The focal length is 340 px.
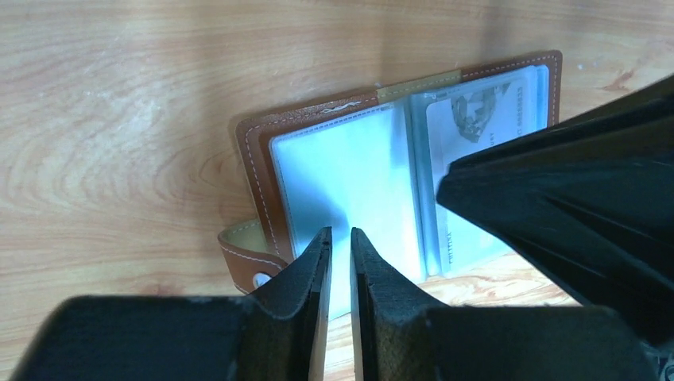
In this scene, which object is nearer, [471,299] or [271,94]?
[271,94]

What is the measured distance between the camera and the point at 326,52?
0.432 feet

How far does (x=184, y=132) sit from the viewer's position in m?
0.12

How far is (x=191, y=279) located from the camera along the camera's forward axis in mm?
142

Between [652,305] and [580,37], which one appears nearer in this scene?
[652,305]

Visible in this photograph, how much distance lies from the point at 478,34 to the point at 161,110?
135 millimetres

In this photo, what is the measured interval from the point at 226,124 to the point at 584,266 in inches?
5.20

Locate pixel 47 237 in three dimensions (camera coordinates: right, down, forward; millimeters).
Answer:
(-103, 15, 118)

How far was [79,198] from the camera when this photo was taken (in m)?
0.12

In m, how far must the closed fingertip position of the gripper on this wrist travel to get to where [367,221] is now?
0.02

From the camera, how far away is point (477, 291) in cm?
21.0

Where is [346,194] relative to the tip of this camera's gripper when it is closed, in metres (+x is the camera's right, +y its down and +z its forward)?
(0.003, -0.017, 0.000)

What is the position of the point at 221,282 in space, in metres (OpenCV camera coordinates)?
(-0.052, 0.038, 0.147)

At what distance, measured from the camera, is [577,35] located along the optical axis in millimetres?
172

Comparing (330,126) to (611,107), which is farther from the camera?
(330,126)

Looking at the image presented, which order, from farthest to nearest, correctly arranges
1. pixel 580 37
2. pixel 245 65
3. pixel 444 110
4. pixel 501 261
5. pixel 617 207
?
pixel 501 261
pixel 580 37
pixel 444 110
pixel 245 65
pixel 617 207

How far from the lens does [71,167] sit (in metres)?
0.11

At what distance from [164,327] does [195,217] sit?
11.1 cm

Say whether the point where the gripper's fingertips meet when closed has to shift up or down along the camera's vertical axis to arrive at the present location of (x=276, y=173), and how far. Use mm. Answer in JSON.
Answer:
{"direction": "up", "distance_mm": 26}

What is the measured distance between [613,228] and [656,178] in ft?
0.07

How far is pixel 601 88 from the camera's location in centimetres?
19.0

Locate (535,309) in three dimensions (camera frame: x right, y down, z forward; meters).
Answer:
(0.019, 0.011, 0.033)

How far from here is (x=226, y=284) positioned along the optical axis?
5.84 inches

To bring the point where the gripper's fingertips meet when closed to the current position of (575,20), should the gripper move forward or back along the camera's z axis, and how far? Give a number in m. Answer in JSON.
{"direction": "forward", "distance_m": 0.019}

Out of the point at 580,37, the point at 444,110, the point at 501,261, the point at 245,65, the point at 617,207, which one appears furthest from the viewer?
the point at 501,261

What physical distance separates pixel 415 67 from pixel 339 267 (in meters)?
0.10

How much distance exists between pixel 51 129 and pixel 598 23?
244mm
